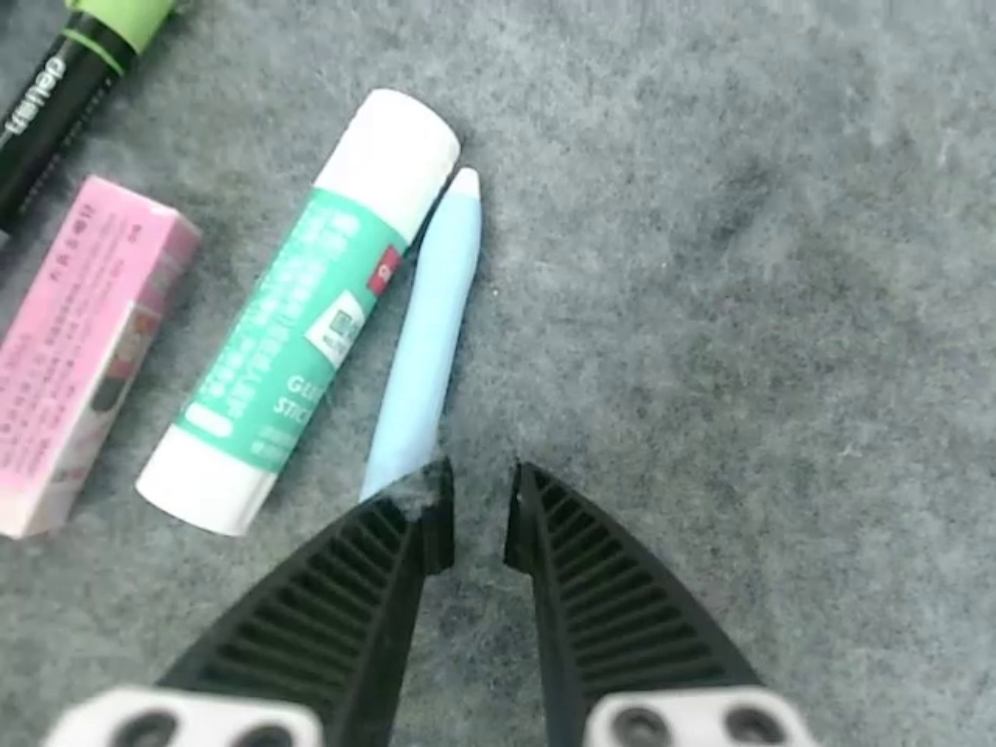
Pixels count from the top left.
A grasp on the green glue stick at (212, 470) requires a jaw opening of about 2 centimeters.
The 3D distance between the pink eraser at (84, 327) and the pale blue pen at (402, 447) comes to 6 centimeters.
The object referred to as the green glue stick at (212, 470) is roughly 8 centimeters long.
